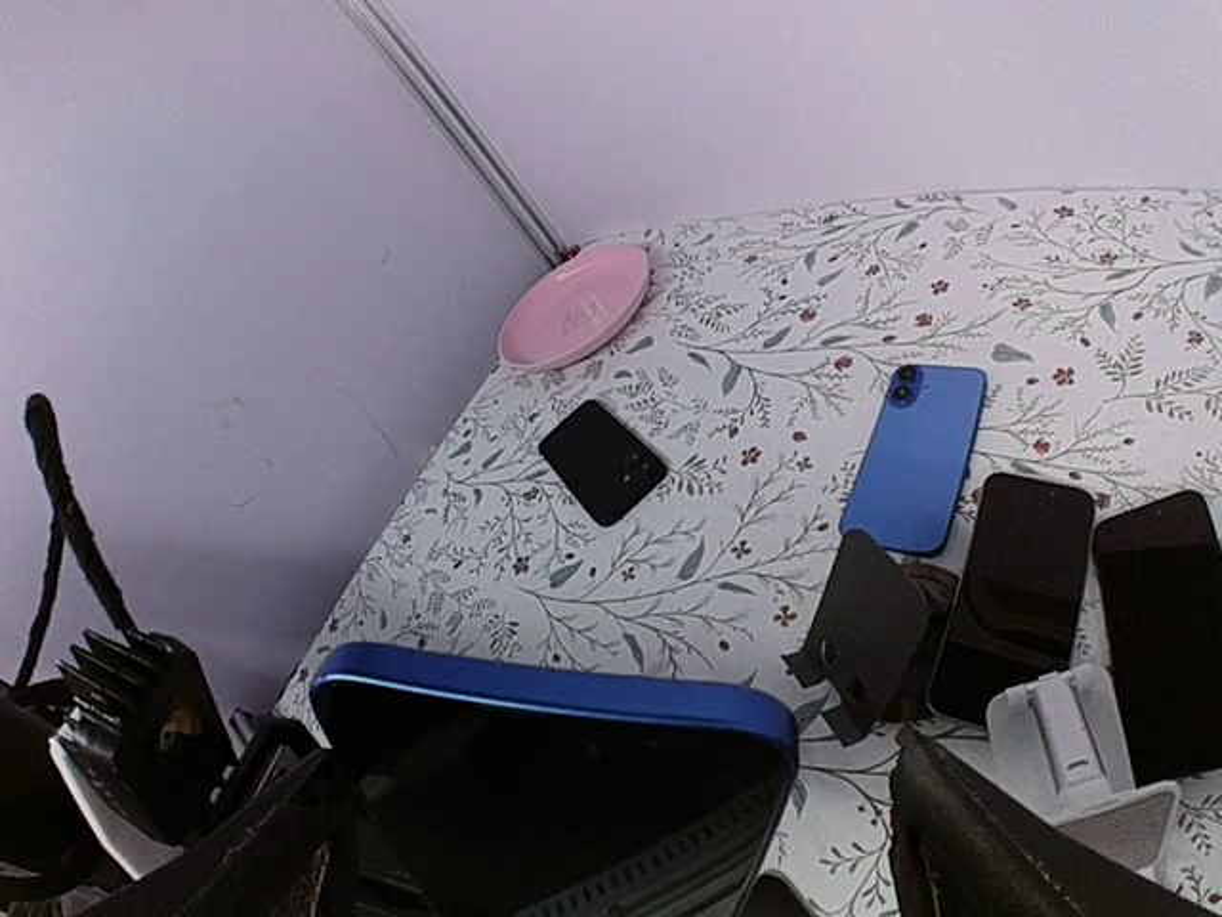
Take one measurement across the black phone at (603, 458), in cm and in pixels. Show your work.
True span ≈ 7.1 cm
Edge pixels: (569, 490), (631, 433)
Span in pixels = √((631 − 569)² + (490 − 433)²) = 84 px
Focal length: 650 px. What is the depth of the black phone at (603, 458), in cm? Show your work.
Distance from the camera = focal length × true span ÷ span in pixels = 650 × 7.1 ÷ 84 = 54.9 cm
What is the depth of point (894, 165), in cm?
54.2
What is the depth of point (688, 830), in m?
0.088
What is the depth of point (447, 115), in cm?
73.8
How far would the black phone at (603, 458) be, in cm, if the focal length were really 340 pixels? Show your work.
Distance from the camera = focal length × true span ÷ span in pixels = 340 × 7.1 ÷ 84 = 28.7 cm
